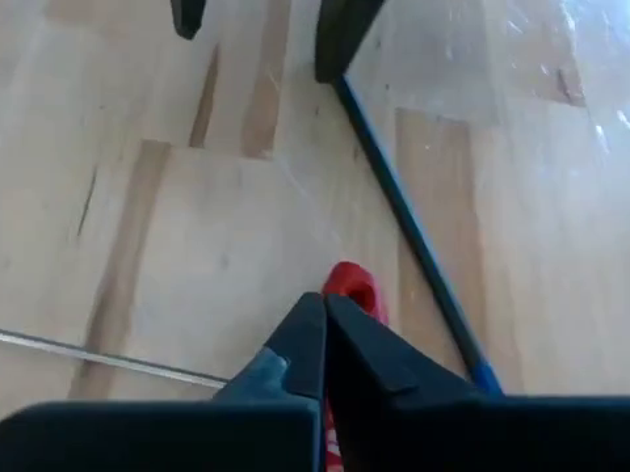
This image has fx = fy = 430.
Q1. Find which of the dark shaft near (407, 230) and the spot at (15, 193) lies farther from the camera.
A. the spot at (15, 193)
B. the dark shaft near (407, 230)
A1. B

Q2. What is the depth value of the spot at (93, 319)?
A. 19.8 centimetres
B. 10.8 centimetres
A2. B

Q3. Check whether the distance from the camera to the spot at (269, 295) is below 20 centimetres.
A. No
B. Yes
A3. B

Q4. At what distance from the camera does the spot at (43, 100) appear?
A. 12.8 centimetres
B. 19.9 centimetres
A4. A

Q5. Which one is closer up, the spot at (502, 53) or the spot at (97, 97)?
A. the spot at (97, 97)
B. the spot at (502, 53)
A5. A

